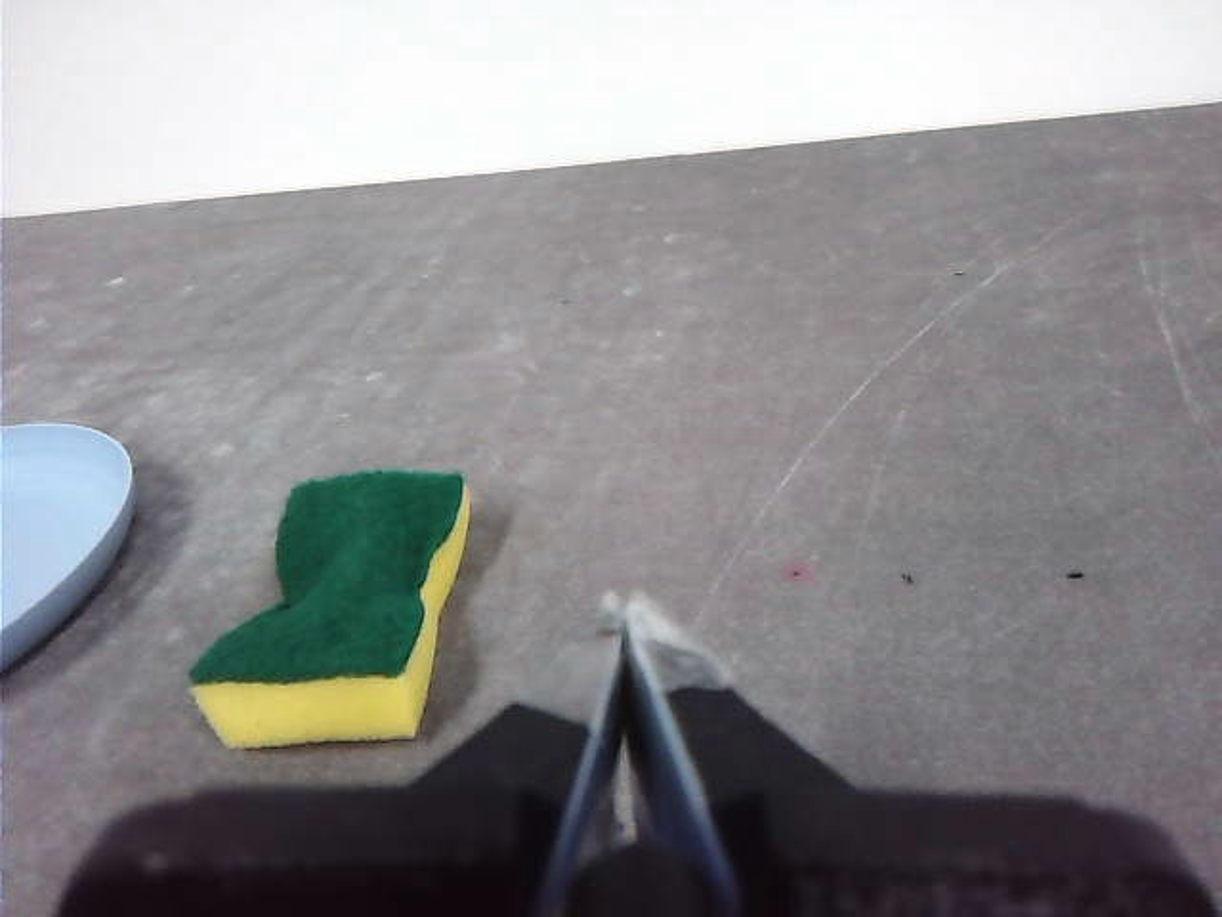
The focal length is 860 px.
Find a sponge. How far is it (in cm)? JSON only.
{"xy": [333, 667], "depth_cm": 25.4}
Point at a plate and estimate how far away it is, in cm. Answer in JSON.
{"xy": [65, 497], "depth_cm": 39.8}
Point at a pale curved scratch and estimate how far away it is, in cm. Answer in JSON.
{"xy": [1003, 268], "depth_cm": 48.7}
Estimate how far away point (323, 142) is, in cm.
80.4
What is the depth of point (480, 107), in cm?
77.0
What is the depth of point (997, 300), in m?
0.457
